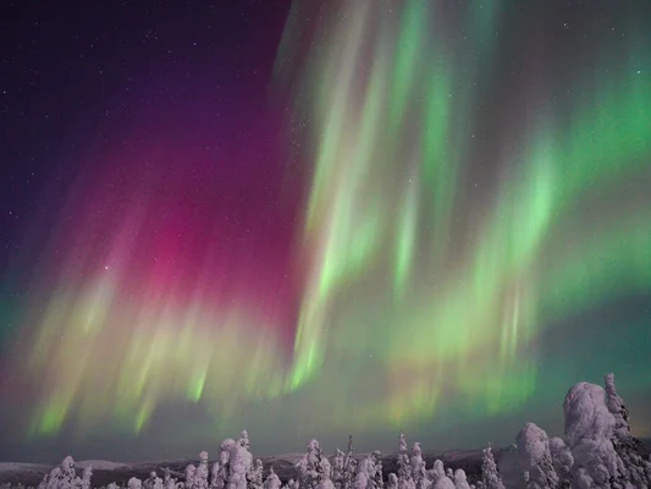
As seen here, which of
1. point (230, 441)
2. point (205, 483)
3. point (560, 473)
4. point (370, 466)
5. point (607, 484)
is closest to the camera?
point (607, 484)

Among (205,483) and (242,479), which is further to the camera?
(205,483)

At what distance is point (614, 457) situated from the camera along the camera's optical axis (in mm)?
20270

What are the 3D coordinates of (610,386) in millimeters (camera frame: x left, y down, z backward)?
(-16717, 8356, -24065)

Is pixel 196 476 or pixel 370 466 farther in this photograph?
pixel 370 466

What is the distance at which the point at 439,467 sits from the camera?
57.0 meters

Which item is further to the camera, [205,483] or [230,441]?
[205,483]

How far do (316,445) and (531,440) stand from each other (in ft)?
73.0

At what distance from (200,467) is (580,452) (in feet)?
157

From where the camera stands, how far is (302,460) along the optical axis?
45.2m

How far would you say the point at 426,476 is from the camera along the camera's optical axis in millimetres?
60738

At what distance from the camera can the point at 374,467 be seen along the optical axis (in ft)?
242

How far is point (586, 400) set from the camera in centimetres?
2171

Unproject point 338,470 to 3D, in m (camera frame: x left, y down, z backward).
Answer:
(-2.18, 36.52, -66.74)

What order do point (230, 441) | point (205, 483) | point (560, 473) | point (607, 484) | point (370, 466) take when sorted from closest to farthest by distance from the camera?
point (607, 484)
point (560, 473)
point (230, 441)
point (205, 483)
point (370, 466)

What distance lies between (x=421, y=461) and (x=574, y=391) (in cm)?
4393

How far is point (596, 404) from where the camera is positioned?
21.5 meters

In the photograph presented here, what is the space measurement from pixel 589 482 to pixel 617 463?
1.65m

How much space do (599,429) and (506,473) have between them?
26277mm

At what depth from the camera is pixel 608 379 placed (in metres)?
24.5

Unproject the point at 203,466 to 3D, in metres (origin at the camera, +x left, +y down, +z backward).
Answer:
(16.07, 29.17, -54.31)

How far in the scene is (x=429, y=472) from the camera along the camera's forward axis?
67.3 m

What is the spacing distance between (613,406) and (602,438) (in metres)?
3.00
